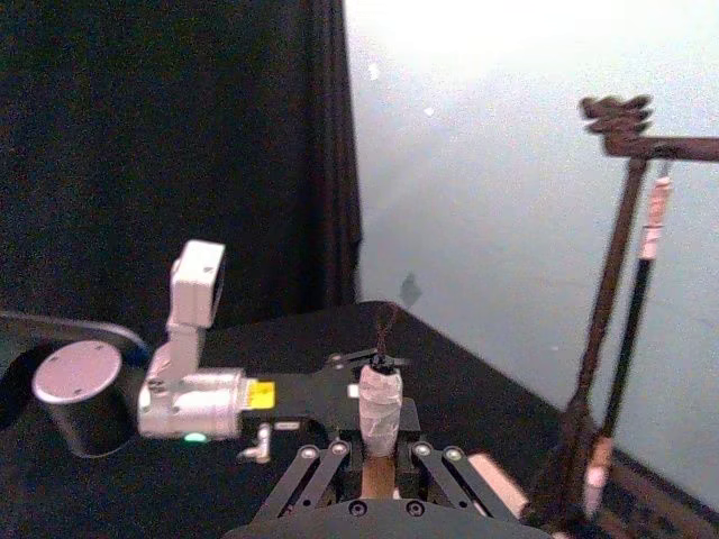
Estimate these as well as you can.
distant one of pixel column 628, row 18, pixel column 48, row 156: pixel column 48, row 156
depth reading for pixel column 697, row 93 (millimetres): 381
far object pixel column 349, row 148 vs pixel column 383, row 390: pixel column 349, row 148
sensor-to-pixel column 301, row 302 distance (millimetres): 1019
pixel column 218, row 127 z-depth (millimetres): 846
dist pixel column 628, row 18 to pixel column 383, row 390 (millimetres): 473
